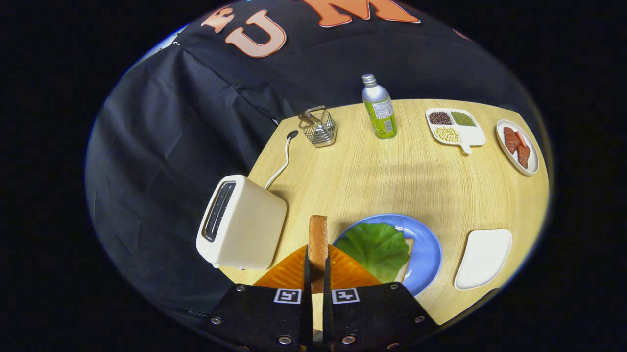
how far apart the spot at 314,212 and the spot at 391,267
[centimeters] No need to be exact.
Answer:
22cm.
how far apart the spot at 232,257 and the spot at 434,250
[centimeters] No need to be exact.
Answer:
36cm.
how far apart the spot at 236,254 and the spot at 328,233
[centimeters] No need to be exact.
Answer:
20cm.
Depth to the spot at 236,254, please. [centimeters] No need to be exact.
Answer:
26cm.
